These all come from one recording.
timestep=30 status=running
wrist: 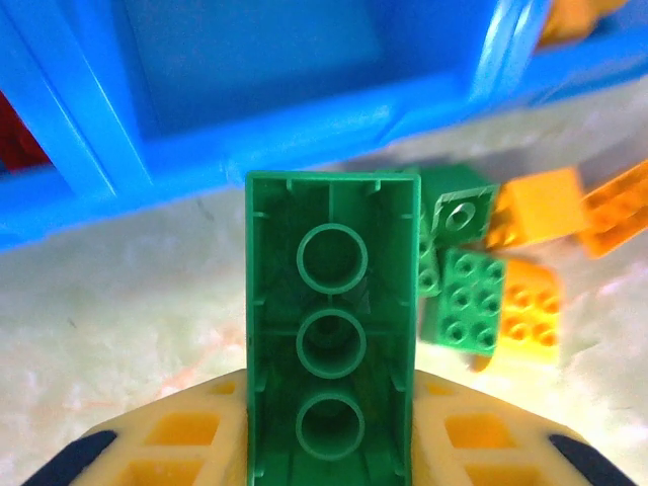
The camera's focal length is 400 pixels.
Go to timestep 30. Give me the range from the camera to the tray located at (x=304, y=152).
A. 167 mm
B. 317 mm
A
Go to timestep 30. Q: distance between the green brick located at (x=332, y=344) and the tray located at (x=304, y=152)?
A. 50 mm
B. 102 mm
B
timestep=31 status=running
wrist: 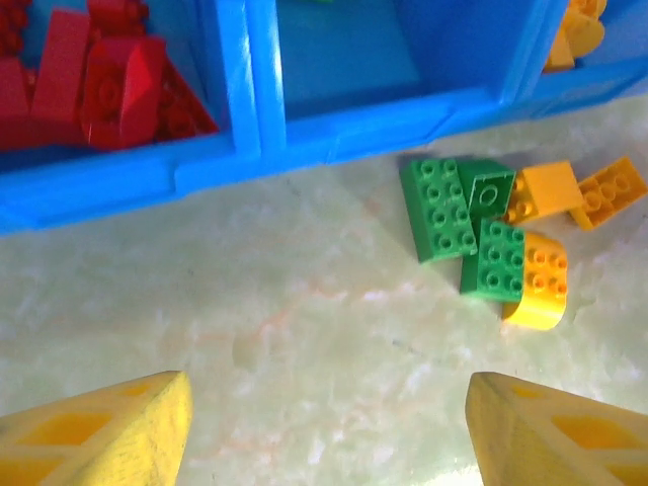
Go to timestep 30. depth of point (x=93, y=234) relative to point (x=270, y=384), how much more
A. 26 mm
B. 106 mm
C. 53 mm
B
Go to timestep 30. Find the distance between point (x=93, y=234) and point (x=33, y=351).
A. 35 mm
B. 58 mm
B
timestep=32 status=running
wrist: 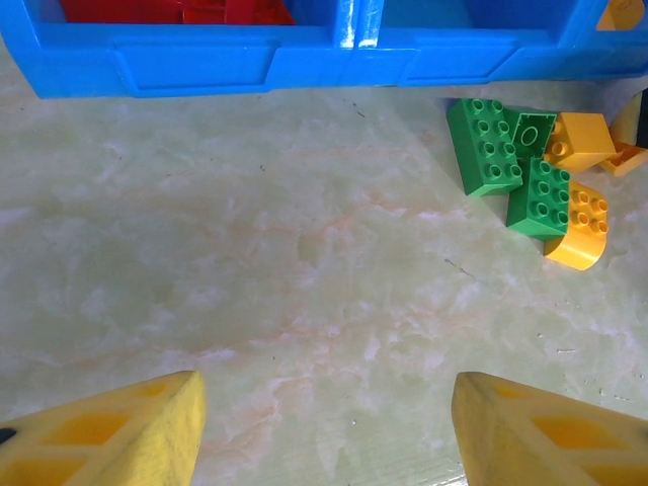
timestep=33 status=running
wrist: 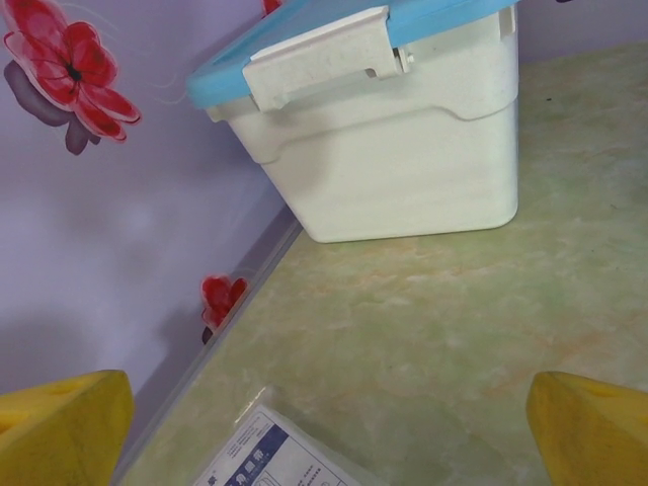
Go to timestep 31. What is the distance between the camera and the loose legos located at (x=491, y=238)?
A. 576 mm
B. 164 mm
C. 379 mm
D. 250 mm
D
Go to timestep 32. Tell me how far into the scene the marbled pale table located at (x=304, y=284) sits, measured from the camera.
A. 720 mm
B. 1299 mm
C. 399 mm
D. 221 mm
D
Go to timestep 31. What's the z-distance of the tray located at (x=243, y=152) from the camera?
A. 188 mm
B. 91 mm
A
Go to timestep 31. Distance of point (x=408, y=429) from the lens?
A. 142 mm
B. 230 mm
B
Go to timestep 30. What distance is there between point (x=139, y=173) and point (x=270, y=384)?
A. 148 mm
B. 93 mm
B
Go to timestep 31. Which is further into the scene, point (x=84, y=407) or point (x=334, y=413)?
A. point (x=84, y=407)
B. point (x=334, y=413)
B
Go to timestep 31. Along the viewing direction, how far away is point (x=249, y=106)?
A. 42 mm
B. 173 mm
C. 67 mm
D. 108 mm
B
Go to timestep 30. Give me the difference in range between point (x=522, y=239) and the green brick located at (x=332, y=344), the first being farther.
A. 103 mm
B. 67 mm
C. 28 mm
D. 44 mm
A
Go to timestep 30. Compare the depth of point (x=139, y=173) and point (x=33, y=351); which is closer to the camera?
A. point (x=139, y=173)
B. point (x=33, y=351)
A
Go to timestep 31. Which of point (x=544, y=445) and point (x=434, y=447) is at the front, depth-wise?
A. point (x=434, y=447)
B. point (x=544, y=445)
B
